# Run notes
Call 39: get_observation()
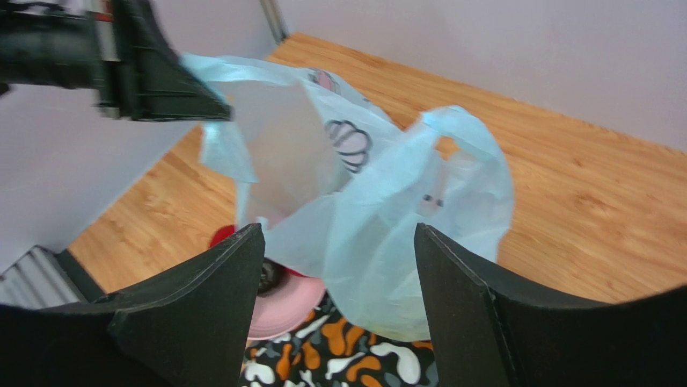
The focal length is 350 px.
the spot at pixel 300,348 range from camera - 45.8 cm
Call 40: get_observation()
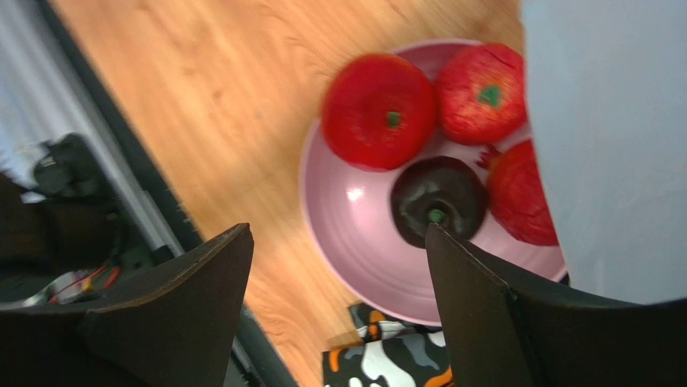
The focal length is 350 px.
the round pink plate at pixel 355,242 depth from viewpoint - 27.5 cm
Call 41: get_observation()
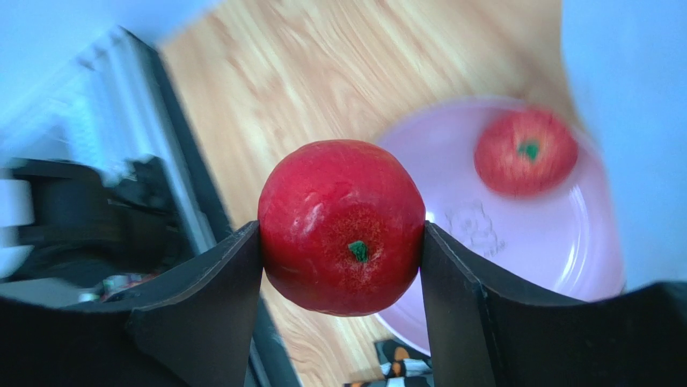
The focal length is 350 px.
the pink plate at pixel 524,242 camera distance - 26.8 cm
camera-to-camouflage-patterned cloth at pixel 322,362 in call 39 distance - 44.5 cm
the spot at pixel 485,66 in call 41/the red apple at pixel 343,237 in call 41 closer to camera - The red apple at pixel 343,237 in call 41
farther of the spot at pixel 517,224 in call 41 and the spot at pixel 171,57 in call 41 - The spot at pixel 171,57 in call 41
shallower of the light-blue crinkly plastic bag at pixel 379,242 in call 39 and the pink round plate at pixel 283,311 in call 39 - The light-blue crinkly plastic bag
